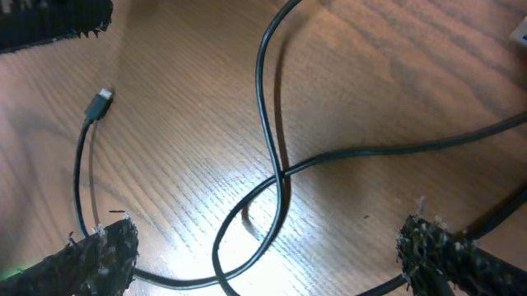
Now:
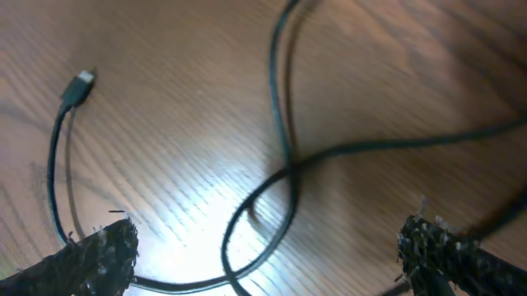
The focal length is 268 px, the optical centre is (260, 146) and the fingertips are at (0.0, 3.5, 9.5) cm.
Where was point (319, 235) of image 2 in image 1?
[308, 238]
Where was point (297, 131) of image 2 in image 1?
[286, 140]
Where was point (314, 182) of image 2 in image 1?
[302, 188]
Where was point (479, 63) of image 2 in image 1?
[460, 70]
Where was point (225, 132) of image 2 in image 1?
[222, 141]
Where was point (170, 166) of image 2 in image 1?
[175, 172]
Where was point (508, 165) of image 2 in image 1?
[491, 171]
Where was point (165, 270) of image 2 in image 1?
[170, 267]
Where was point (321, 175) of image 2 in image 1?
[307, 181]
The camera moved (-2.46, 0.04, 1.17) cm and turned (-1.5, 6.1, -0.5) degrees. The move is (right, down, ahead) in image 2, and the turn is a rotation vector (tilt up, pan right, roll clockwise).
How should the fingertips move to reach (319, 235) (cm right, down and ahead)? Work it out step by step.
In image 1: (308, 238)
Lens distortion: small
With the camera's turn undone = (308, 238) rotated by (1.5, -6.1, 0.5) degrees = (278, 229)
Disparity in x = 278 - 319 = -41 px
Pixels from centre = 278 - 260 = 18 px
Depth = (focal length · move right - pixels from centre · move ahead) / disparity = (268 · (-2.46) - 18 · 1.17) / (-41) = (-659.28 - 21.06) / (-41) = -680.34 / (-41) = 16.6 cm
Right of the camera = (x - centre x) · depth / focal length = (319 - 260) · 16.6 / 268 = 3.7 cm
Down from the camera = (y - centre y) · depth / focal length = (235 - 146) · 16.6 / 268 = 5.5 cm
From the fingertips = (right, down, depth) - fingertips = (3.7, 5.5, 16.6) - (0.0, 3.5, 9.5) = (3.7, 2.0, 7.1) cm
Would the fingertips close on that exact spot? no
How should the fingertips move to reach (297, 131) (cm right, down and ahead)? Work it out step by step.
In image 1: (286, 140)
Lens distortion: small
With the camera's turn undone = (286, 140) rotated by (1.5, -6.1, 0.5) degrees = (257, 133)
Disparity in x = 257 - 297 = -40 px
Pixels from centre = 257 - 260 = -3 px
Depth = (focal length · move right - pixels from centre · move ahead) / disparity = (268 · (-2.46) - (-3) · 1.17) / (-40) = (-659.28 - (-3.51)) / (-40) = -655.77 / (-40) = 16.4 cm
Right of the camera = (x - centre x) · depth / focal length = (297 - 260) · 16.4 / 268 = 2.3 cm
Down from the camera = (y - centre y) · depth / focal length = (131 - 146) · 16.4 / 268 = -0.9 cm
From the fingertips = (right, down, depth) - fingertips = (2.3, -0.9, 16.4) - (0.0, 3.5, 9.5) = (2.3, -4.4, 6.9) cm
Would the fingertips close on that exact spot? no
